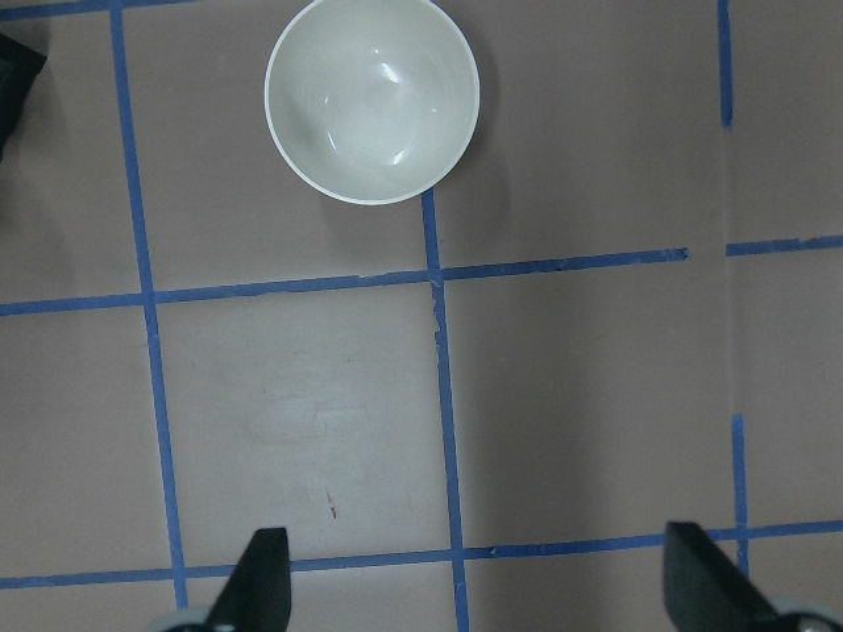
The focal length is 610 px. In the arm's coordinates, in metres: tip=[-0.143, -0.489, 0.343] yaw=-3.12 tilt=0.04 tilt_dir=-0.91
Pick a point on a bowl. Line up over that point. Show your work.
Bowl: at (373, 82)
Where the gripper would land: (449, 355)
Offset right in the image ≈ -0.059 m
Offset up in the image ≈ 0.222 m
Image right, in the arm's axes = (cos(yaw), sin(yaw)) = (cos(-3.12), sin(-3.12)) = (-1.000, -0.022)
Image up, in the arm's axes = (-sin(yaw), cos(yaw)) = (0.022, -1.000)
Move = offset right · image right + offset up · image up = -0.059 · (-1.000, -0.022) + 0.222 · (0.022, -1.000) = (0.064, -0.221) m
New position = tip + move = (-0.143, -0.489) + (0.064, -0.221) = (-0.079, -0.710) m
Distance to move = √(0.064² + (-0.221)²) = 0.230 m
Lined up before the move (within 0.02 m)? 0.230 ≥ 0.02, so no
